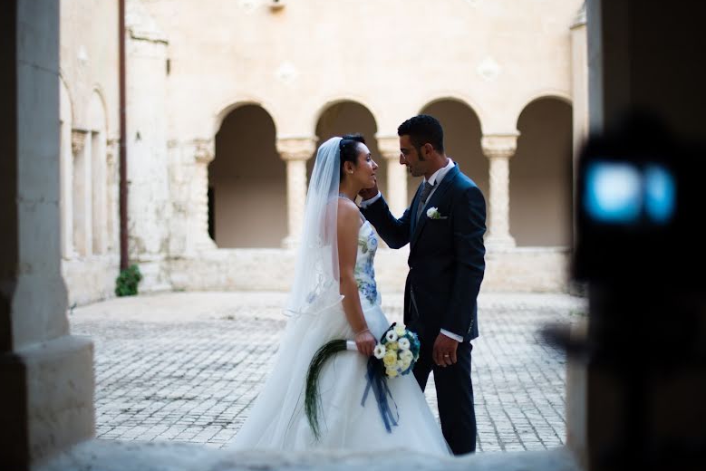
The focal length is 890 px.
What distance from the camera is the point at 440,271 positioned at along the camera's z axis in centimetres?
422

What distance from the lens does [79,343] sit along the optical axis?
261cm

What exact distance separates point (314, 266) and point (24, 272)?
2.04m

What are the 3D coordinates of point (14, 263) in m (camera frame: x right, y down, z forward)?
(-0.91, 0.07, 2.38)

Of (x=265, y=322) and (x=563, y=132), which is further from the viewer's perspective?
(x=563, y=132)

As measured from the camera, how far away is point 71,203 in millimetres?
13481

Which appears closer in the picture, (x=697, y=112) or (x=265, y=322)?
(x=697, y=112)

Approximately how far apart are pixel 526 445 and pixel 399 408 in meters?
1.55

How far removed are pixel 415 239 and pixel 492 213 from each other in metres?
12.0

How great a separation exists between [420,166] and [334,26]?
41.4 feet

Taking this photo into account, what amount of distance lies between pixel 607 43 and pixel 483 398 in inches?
199

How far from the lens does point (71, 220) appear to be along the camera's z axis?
43.9 ft

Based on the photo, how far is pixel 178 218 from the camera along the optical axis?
16394 mm

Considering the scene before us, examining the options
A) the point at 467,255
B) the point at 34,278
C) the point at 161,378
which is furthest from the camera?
the point at 161,378

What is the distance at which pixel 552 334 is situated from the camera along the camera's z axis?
146 centimetres

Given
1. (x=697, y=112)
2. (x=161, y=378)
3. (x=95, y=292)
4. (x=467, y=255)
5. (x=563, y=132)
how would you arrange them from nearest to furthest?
(x=697, y=112) → (x=467, y=255) → (x=161, y=378) → (x=95, y=292) → (x=563, y=132)

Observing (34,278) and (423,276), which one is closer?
(34,278)

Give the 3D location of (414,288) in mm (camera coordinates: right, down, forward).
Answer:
(299, 257, 4323)

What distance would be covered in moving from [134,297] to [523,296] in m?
6.63

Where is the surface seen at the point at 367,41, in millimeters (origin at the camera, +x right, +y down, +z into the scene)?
(267, -3582, 16450)

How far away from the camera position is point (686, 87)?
206 cm

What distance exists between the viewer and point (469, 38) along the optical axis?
1627 centimetres

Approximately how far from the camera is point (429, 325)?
4.24m
